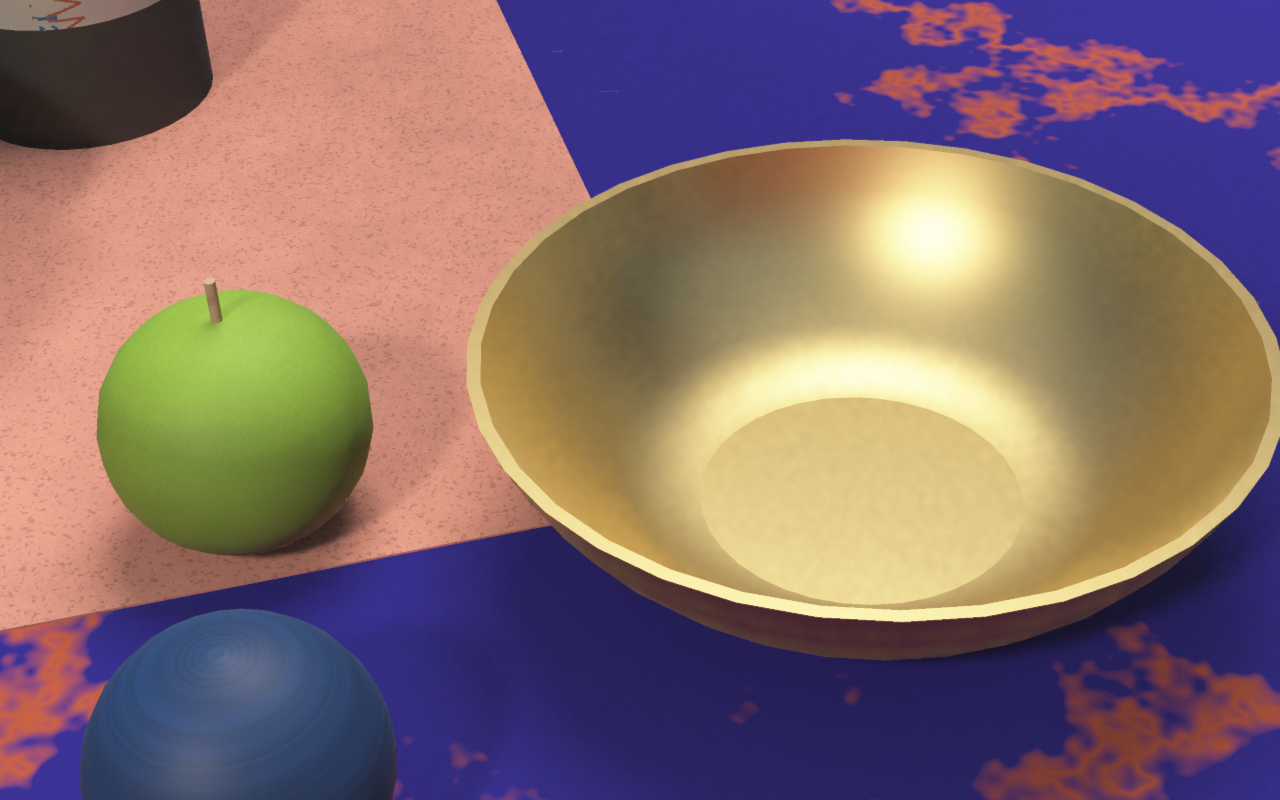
Q: Give me the depth of the bowl near (875, 393).
A: Its depth is about 0.480 metres.
Q: Give me the depth of pixel (521, 31).
A: Its depth is about 0.652 metres.
Q: Give me the depth of pixel (166, 51).
A: Its depth is about 0.594 metres.
Q: Give me the depth of pixel (64, 597).
A: Its depth is about 0.435 metres.
Q: Give me the depth of pixel (302, 791).
A: Its depth is about 0.333 metres.
Q: Give me the depth of pixel (888, 145).
A: Its depth is about 0.490 metres.
Q: pixel (202, 750) further from lens than pixel (986, 574)
Return a boolean.
A: False
